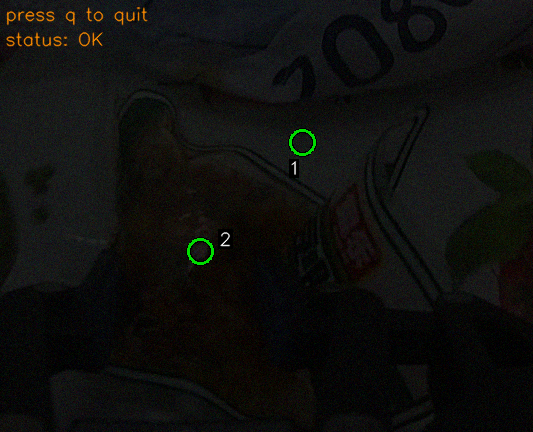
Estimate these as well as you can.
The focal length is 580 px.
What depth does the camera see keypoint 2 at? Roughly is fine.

about 5 inches

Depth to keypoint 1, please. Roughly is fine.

about 9 inches

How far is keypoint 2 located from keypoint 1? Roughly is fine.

about 4 inches

